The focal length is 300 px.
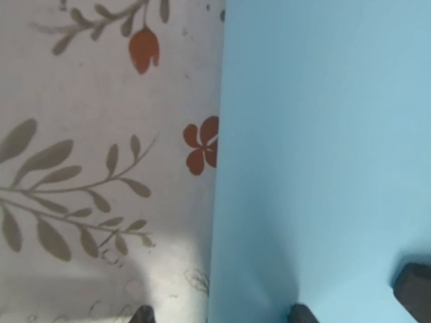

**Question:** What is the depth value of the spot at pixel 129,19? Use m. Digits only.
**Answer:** 0.076

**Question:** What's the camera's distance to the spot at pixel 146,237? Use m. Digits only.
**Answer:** 0.096

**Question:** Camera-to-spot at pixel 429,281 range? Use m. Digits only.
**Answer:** 0.106

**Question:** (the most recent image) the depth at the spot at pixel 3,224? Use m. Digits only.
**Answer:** 0.082

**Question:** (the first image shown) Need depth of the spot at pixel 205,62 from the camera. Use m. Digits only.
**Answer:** 0.085

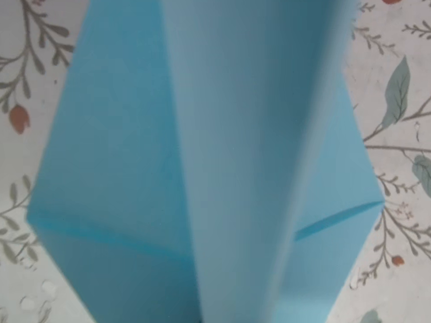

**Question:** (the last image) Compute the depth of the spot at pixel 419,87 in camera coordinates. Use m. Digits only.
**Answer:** 0.129

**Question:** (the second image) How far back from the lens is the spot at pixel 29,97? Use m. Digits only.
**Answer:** 0.122

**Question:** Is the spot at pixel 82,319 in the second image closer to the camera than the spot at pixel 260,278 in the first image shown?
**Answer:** Nope

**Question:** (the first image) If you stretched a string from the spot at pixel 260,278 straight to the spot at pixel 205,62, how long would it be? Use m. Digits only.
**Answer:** 0.069

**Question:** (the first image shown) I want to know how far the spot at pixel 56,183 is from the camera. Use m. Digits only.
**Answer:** 0.083

